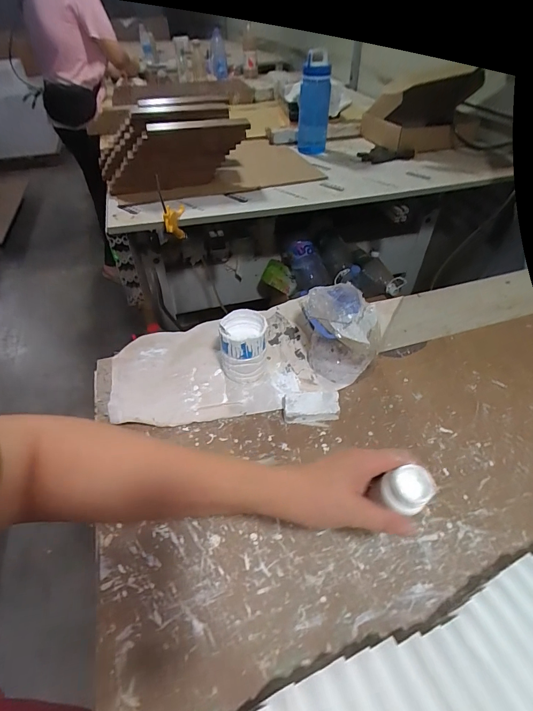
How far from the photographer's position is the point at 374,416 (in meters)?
0.497

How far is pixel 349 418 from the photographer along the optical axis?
0.494m

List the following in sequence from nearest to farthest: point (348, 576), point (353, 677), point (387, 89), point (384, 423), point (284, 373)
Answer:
1. point (353, 677)
2. point (348, 576)
3. point (384, 423)
4. point (284, 373)
5. point (387, 89)

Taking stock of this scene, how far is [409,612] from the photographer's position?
1.117 ft

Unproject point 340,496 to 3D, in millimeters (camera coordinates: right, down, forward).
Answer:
(60, 114, 299)

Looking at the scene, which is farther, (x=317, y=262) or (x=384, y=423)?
(x=317, y=262)

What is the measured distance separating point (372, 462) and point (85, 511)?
23.3cm

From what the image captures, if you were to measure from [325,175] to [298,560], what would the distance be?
3.505ft

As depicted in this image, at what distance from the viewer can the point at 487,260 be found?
59.01 inches

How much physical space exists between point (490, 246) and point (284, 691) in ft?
5.283

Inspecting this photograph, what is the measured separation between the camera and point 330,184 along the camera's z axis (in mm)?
1110

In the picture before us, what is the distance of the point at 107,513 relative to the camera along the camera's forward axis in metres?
0.292

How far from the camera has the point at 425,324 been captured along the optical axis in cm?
63.9

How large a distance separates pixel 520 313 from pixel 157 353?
631 mm

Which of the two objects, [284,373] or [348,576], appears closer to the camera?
[348,576]

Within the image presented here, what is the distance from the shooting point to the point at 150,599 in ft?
1.136

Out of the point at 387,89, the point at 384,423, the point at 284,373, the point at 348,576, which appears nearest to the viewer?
the point at 348,576

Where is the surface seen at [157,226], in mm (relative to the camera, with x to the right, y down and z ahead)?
(-303, -356, 1018)

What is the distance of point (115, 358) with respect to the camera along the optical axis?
0.571 m

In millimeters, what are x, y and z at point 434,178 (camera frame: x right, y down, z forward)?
(520, -548, 1140)

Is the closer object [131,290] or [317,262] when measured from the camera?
[131,290]

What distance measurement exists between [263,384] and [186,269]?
1077 millimetres

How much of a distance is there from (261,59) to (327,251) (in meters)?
1.193
